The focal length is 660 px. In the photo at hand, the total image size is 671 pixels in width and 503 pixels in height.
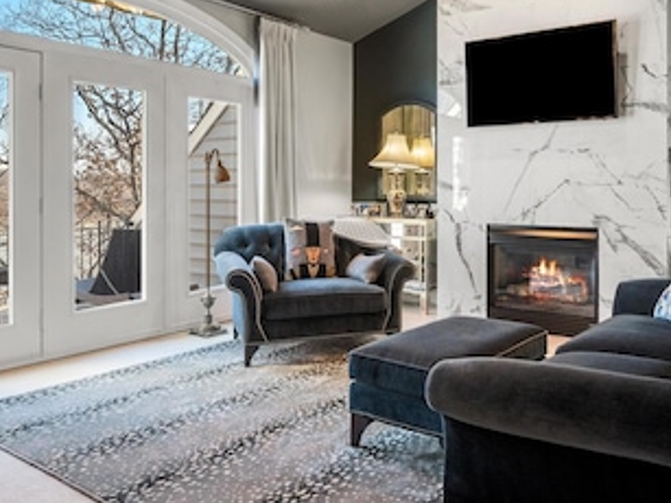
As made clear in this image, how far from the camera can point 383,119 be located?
6638 mm

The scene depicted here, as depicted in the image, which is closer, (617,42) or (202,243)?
(617,42)

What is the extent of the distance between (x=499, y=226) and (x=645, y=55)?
5.63 ft

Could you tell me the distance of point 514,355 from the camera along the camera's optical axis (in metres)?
2.95

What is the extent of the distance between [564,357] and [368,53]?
4702 millimetres

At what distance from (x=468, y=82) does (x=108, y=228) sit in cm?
305

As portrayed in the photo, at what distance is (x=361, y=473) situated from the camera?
283cm

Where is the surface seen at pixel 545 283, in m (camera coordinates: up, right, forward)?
(-0.24, 1.69, 5.18)

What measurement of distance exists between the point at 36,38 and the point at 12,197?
1.07 m

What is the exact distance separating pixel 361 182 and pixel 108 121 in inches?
110

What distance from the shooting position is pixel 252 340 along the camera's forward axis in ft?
14.5

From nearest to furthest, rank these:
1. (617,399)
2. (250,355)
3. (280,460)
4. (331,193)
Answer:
(617,399), (280,460), (250,355), (331,193)

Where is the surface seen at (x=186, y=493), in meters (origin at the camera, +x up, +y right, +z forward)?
(-0.92, -0.56, 2.74)

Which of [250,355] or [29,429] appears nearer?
[29,429]

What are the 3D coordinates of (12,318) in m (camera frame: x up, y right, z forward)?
(-0.41, -2.07, 4.58)

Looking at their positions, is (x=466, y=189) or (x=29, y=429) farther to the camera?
(x=466, y=189)

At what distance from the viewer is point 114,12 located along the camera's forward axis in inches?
195

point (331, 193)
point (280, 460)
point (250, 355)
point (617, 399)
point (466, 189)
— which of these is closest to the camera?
point (617, 399)

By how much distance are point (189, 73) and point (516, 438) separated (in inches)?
170

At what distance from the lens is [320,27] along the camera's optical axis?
20.9 feet

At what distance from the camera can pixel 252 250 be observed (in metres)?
5.01

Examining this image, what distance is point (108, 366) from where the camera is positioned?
4.58m

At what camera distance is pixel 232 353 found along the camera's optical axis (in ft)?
15.6
